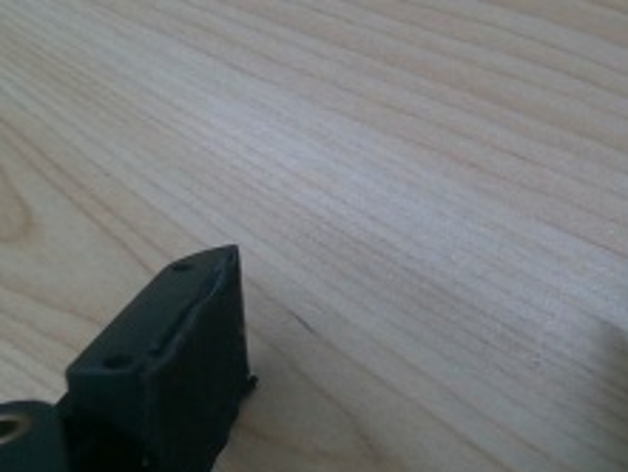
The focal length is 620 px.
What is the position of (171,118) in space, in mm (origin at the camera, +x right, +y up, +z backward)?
(-30, 26, -141)

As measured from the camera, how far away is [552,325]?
0.350 feet

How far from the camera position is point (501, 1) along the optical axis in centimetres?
14.9

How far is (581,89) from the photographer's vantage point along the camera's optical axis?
0.132 meters

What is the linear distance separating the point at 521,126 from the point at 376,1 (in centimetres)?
5.1

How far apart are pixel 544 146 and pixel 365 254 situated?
0.045 m

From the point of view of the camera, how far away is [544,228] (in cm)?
11.6

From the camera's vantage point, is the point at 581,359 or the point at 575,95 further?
the point at 575,95

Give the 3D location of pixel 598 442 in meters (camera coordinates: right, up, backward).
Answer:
(0.047, -0.034, -0.096)

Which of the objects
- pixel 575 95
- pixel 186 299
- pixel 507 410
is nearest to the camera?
pixel 186 299

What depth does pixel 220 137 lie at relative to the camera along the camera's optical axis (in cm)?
13.7

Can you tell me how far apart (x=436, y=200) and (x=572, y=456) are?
0.176 ft

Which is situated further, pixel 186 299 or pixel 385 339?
pixel 385 339

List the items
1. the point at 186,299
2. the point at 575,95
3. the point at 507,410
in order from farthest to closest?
the point at 575,95 > the point at 507,410 > the point at 186,299

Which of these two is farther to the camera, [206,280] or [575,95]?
[575,95]

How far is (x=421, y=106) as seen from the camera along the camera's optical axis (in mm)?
135

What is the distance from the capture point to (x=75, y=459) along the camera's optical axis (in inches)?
2.53

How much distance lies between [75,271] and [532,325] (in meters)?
0.087

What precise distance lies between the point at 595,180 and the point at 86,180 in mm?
105

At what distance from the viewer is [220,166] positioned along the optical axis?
0.133 metres

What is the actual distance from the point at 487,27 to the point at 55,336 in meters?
0.115

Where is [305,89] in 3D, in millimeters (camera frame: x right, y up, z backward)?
(-1, 33, -141)

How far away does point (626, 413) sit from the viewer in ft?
0.320
